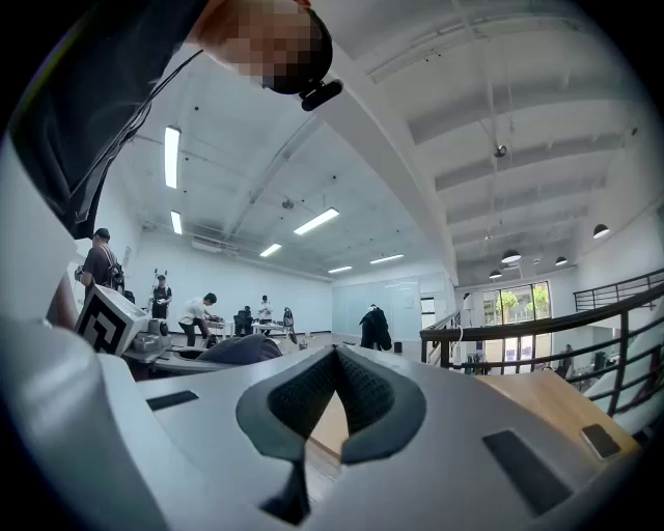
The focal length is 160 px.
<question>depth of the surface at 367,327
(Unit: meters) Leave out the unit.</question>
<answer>2.183</answer>
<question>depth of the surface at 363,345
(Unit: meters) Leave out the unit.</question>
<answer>2.173</answer>
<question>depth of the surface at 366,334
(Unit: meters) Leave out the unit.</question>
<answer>2.178</answer>
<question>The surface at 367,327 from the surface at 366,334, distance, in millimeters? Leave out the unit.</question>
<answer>113</answer>
